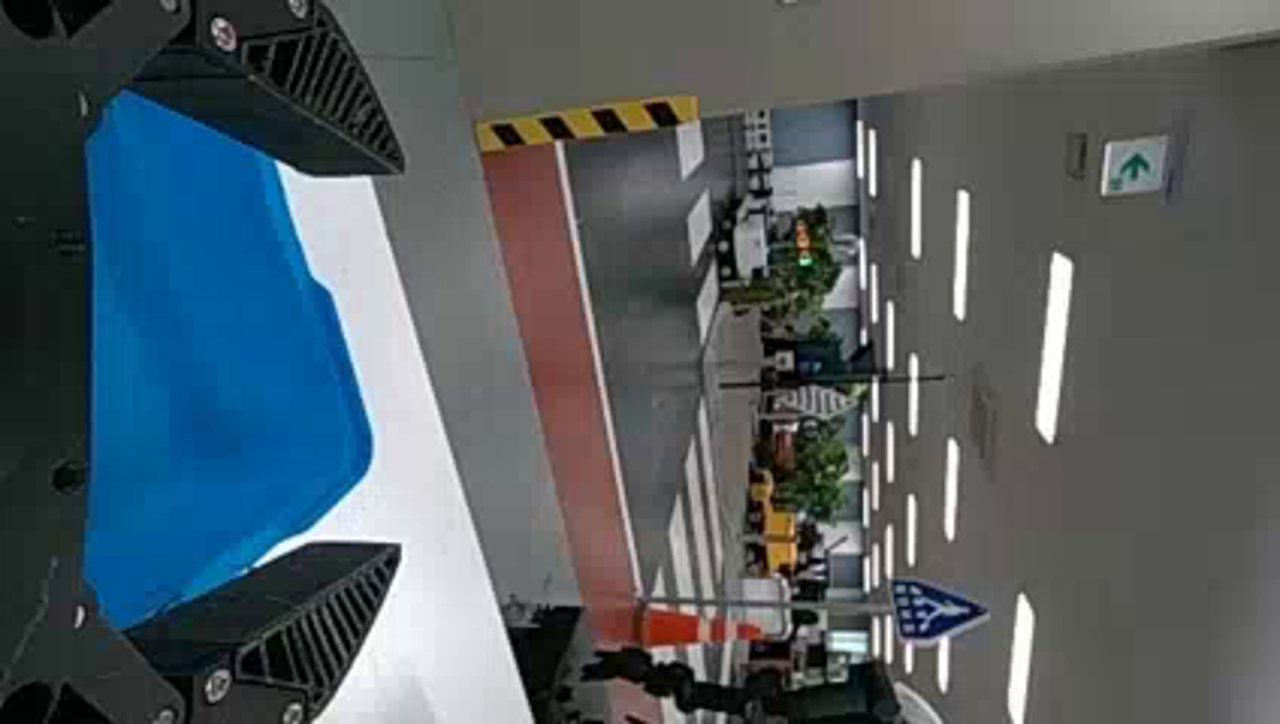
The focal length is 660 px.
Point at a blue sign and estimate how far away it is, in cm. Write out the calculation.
Position in the image: (934, 613)
Edge pixels: (895, 612), (988, 612)
Size in pixels = 988 - 895 = 93 px
True size ≈ 48.1 cm
Distance from the camera = focal length · true size / size in pixels = 660 · 48.1 / 93 = 341.4 cm
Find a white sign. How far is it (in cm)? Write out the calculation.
Position in the image: (1136, 170)
Edge pixels: (1103, 165), (1163, 165)
Size in pixels = 1163 - 1103 = 60 px
True size ≈ 23.8 cm
Distance from the camera = focal length · true size / size in pixels = 660 · 23.8 / 60 = 261.8 cm
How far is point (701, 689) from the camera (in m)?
1.90
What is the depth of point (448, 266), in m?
2.12
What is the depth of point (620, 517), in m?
3.95
